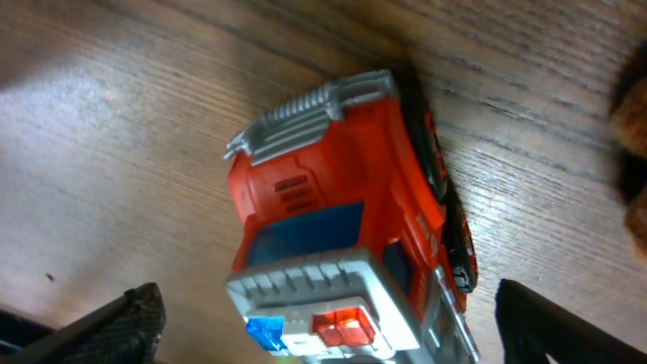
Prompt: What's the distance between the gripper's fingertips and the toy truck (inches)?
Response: 1.3

